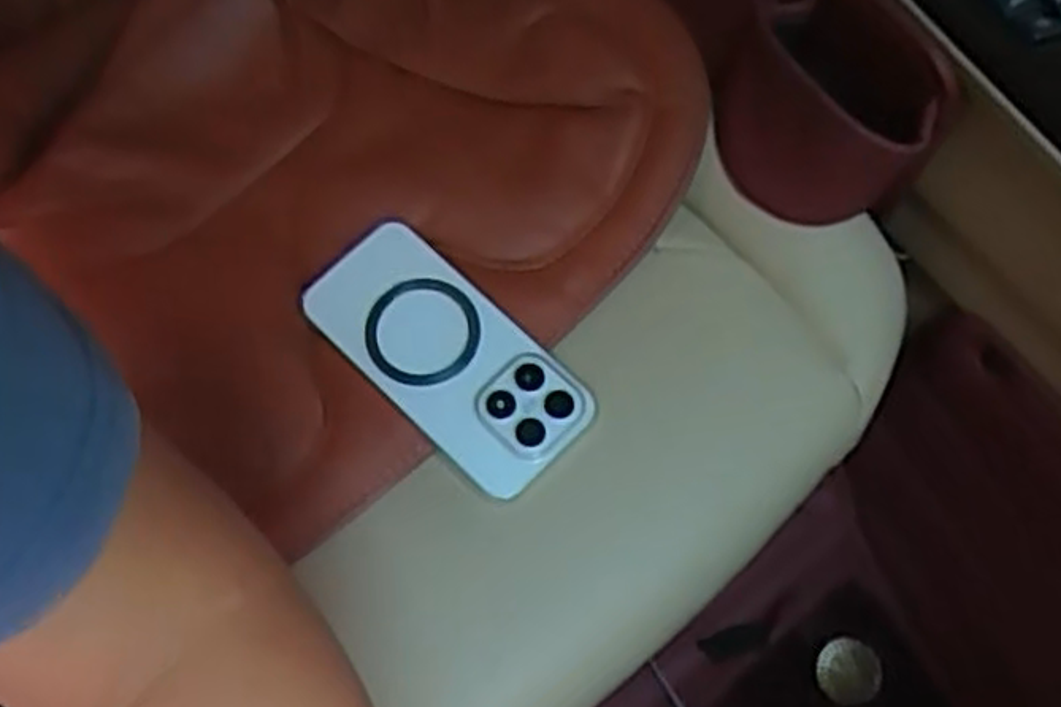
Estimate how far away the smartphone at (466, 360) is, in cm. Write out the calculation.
Edges: (343, 254), (554, 459)
Actual size parallel to the image plane ≈ 14.4 cm
Apparent size = √((554 - 343)² + (459 - 254)²) = 294 px
Focal length ≈ 1070 px
Distance = focal length · actual size / apparent size = 1070 · 14.4 / 294 = 52.4 cm
